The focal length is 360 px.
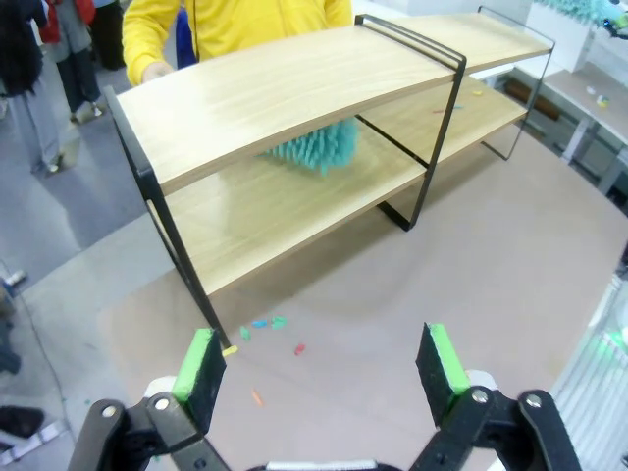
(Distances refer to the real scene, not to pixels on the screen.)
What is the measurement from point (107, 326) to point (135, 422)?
56.2cm

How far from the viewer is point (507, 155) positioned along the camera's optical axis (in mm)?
843

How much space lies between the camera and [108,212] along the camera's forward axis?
162.4 centimetres

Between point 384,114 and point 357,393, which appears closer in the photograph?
point 357,393

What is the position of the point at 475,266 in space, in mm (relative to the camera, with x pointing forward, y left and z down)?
(632, -309, 49)

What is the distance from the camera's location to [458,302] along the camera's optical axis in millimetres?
587

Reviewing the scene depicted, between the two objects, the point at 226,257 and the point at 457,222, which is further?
the point at 457,222

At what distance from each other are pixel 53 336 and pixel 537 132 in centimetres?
293.5

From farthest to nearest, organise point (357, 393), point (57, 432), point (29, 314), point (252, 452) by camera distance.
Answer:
point (29, 314) → point (57, 432) → point (357, 393) → point (252, 452)

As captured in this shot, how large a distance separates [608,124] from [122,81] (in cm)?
334.7

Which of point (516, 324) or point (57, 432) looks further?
point (57, 432)

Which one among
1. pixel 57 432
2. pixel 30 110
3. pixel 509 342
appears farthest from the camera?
pixel 30 110

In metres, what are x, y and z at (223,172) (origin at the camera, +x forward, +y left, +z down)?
(0.541, 0.142, -0.108)

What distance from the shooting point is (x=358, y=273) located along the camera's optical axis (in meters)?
0.621

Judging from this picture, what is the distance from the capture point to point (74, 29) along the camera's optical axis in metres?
1.518

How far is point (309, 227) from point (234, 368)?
24.6 cm

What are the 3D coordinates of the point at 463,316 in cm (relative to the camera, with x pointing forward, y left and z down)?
(57.1, -26.0, 13.1)

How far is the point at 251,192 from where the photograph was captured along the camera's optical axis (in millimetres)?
515

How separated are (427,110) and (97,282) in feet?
4.518

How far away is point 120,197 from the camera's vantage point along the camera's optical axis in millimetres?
1684

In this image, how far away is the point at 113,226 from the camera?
156.8 cm

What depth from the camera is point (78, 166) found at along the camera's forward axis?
1.842 m

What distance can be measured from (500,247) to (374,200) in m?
0.338
